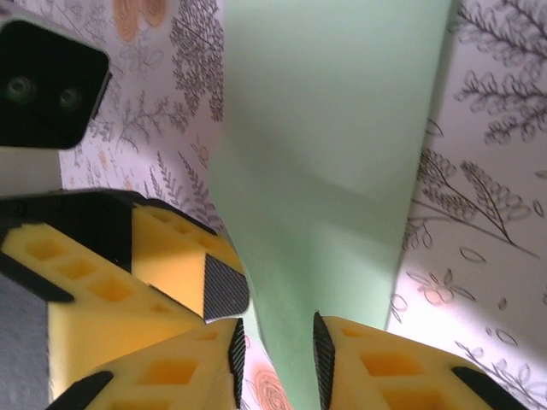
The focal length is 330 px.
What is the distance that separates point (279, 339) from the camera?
0.545ft

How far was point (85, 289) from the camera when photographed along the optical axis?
0.277 feet

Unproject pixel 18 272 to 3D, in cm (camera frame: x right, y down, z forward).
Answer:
(-6.3, 1.6, 8.1)

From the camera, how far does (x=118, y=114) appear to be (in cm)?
25.6

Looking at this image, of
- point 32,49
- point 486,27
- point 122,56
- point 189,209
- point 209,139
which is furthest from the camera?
point 122,56

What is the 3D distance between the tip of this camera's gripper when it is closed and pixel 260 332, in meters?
0.091

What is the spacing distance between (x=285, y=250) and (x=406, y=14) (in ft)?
0.322

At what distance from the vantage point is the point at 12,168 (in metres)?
0.130

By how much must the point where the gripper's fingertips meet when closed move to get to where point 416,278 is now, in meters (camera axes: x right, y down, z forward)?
(0.043, -0.012, 0.012)

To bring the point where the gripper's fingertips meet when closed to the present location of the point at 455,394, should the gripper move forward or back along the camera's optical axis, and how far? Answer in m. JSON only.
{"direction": "back", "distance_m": 0.038}

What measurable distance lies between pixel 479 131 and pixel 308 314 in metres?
0.098

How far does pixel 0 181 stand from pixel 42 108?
39mm

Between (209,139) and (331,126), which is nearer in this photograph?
(331,126)

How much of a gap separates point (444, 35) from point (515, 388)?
0.316 ft

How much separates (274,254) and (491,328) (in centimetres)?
8.8

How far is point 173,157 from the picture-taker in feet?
0.671

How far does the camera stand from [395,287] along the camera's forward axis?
11.1 cm

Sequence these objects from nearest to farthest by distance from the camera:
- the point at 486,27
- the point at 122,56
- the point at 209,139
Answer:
the point at 486,27
the point at 209,139
the point at 122,56

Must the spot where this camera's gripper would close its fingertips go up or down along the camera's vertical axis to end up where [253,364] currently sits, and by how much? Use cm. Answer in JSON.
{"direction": "down", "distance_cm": 5.6}

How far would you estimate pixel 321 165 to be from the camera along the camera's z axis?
0.123m

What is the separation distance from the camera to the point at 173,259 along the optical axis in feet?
0.456

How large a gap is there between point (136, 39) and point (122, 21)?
22 mm

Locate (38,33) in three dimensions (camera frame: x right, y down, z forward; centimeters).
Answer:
(-7.1, -5.1, 9.9)

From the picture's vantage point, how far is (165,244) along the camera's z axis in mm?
139

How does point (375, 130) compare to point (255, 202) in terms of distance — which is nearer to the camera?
point (375, 130)

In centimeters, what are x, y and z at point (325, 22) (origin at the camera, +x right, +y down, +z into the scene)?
(1.6, -6.0, 10.8)
